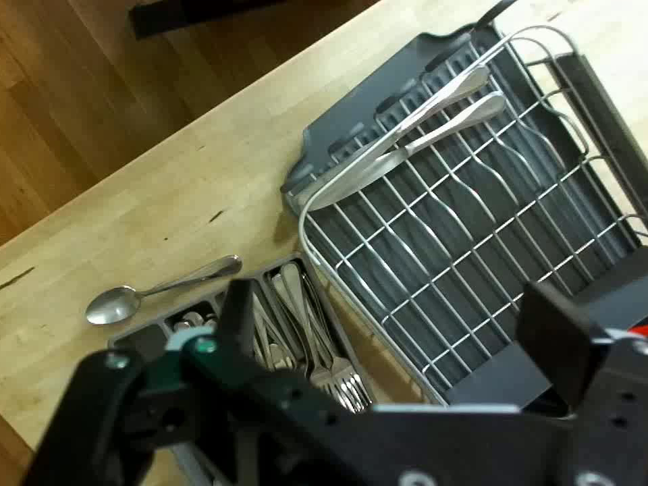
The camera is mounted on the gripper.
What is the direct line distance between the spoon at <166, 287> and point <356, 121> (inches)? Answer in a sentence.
Between the spoon at <166, 287> and point <356, 121>, the distance is 11.8in.
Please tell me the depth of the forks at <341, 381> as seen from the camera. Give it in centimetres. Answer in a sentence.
The estimated depth of the forks at <341, 381> from the camera is 60.8cm.
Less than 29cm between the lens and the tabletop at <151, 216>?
No
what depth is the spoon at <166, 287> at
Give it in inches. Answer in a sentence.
The spoon at <166, 287> sits 23.5in from the camera.
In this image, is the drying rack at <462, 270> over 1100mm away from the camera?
No
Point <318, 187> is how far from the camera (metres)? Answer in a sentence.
Point <318, 187> has a depth from the camera of 0.526m.
